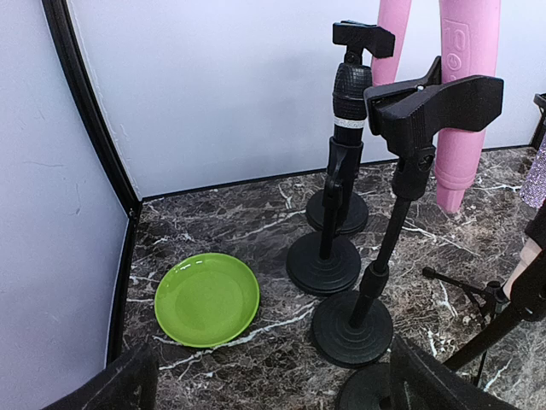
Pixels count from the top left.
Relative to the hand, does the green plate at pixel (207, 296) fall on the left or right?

Left.

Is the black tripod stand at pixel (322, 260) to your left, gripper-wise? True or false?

False.

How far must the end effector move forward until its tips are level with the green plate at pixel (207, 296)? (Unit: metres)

About 0.250 m.

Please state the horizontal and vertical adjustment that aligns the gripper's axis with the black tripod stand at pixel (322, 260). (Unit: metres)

Right: 0.079 m, then down: 0.153 m.

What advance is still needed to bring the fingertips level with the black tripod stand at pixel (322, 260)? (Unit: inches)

About 11.2 in.

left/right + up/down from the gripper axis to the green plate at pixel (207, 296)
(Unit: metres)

Left: 0.087 m, then down: 0.194 m.

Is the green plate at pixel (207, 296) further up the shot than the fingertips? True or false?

True.

